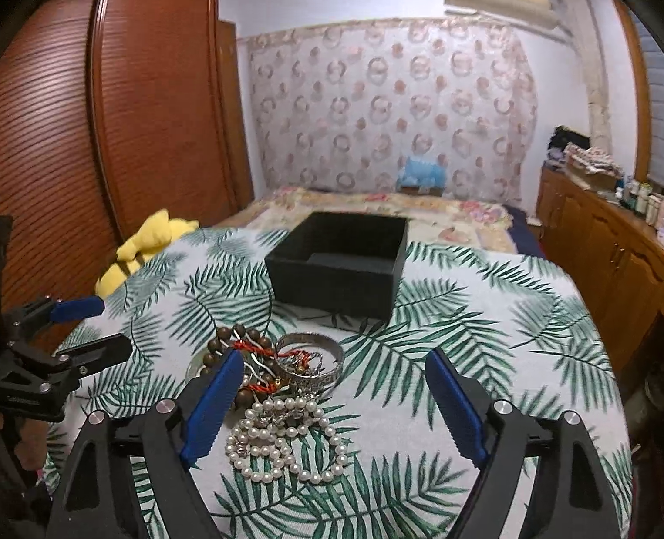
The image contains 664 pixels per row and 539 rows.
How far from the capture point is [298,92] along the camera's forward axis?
72.05 inches

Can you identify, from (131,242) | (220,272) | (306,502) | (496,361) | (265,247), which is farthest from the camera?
(131,242)

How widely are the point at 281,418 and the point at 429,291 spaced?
0.204m

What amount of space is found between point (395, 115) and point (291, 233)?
1898 mm

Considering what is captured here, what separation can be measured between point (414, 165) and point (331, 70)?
1.009 metres

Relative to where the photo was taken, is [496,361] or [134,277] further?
[134,277]

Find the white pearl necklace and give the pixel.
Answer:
(284,445)

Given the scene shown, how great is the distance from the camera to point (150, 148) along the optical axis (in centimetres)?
83.3

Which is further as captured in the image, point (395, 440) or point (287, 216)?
point (287, 216)

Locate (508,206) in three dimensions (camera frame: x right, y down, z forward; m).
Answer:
(0.945, -0.351, 1.192)

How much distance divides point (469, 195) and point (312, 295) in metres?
1.989

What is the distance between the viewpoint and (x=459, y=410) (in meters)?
0.074

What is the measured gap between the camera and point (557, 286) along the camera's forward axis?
0.259 metres

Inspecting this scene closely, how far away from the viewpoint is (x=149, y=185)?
2.874 ft

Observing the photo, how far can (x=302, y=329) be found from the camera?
0.831 ft

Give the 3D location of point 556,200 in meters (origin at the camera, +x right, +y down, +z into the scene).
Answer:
(1.537, -0.497, 1.318)

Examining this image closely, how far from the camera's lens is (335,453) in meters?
0.150

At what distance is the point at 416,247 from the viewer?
0.366m
